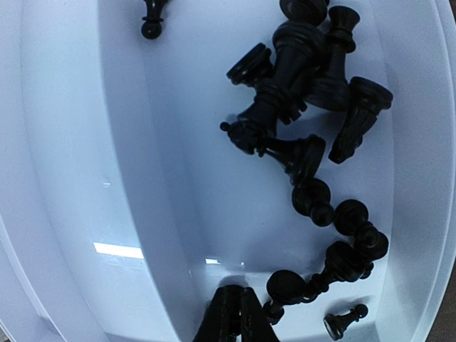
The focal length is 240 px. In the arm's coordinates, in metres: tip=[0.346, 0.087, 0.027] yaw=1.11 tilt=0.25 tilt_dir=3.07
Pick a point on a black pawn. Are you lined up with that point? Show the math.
Black pawn: pixel (311, 195)
Going straight down, the gripper lands at: (235, 298)
Offset right in the image ≈ 0.028 m
Offset up in the image ≈ 0.045 m
Image right, in the arm's axes = (cos(yaw), sin(yaw)) = (cos(1.11), sin(1.11)) = (0.445, 0.896)
Image up, in the arm's axes = (-sin(yaw), cos(yaw)) = (-0.896, 0.445)
Move = offset right * image right + offset up * image up = 0.028 * (0.445, 0.896) + 0.045 * (-0.896, 0.445) = (-0.028, 0.045) m
Target = tip + move = (0.346, 0.087) + (-0.028, 0.045) = (0.318, 0.132) m
Length of the move = sqrt((-0.028)^2 + 0.045^2) = 0.053 m
Lined up (within 0.02 m)? 0.053 >= 0.02, so no
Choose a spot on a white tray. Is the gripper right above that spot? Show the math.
White tray: pixel (184, 190)
Going straight down, the gripper lands at: (235, 298)
Offset right in the image ≈ -0.021 m
Offset up in the image ≈ 0.045 m
Image right, in the arm's axes = (cos(yaw), sin(yaw)) = (cos(1.11), sin(1.11)) = (0.445, 0.896)
Image up, in the arm's axes = (-sin(yaw), cos(yaw)) = (-0.896, 0.445)
Move = offset right * image right + offset up * image up = -0.021 * (0.445, 0.896) + 0.045 * (-0.896, 0.445) = (-0.050, 0.001) m
Target = tip + move = (0.346, 0.087) + (-0.050, 0.001) = (0.296, 0.088) m
Length of the move = sqrt((-0.050)^2 + 0.001^2) = 0.050 m
Lined up (within 0.02 m)? 0.050 >= 0.02, so no
